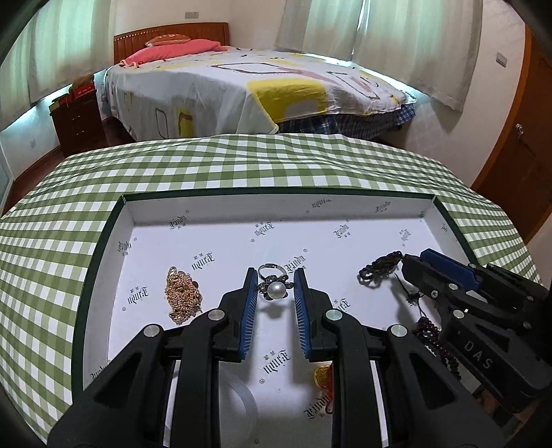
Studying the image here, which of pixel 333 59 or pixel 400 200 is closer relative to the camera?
pixel 400 200

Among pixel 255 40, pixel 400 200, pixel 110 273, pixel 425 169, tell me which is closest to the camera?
pixel 110 273

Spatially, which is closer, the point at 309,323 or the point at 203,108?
the point at 309,323

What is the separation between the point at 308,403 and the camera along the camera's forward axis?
0.09 meters

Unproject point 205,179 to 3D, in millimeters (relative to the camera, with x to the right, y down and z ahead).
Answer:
(-78, -48, 222)

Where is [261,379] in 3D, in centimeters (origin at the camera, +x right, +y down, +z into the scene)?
(-0.9, 9.6, 10.4)

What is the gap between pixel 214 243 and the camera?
167 mm

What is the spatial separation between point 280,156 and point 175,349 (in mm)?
267

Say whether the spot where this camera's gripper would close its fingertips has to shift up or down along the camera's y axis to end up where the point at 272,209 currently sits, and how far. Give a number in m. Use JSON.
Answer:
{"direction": "up", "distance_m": 0.046}

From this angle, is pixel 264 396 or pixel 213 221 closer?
pixel 264 396

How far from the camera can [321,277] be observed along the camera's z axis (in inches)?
6.21

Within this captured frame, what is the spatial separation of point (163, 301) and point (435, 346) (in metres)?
0.20

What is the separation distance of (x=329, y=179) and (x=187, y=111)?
0.41m

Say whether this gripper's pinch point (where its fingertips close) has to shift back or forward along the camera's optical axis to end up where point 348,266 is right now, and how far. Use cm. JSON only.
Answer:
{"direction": "forward", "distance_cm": 3.6}

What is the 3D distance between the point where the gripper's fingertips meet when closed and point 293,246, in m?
0.05

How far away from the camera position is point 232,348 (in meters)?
0.06

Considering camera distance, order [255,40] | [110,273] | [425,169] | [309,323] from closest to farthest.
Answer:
[309,323], [110,273], [425,169], [255,40]

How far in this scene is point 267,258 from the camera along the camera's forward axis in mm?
164

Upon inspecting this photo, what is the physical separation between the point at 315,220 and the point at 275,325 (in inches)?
4.08

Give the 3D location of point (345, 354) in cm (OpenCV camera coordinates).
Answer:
(2.2, 4.2, 5.6)

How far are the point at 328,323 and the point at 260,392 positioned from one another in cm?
7.5

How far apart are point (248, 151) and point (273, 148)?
4.0 cm

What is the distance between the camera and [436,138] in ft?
3.72

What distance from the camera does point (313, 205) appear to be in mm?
186

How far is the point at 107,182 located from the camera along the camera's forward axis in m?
0.20

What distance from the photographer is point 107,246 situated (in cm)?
12.2

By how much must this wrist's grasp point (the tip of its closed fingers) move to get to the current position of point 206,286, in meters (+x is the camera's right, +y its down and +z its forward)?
(-0.050, 0.011, 0.011)
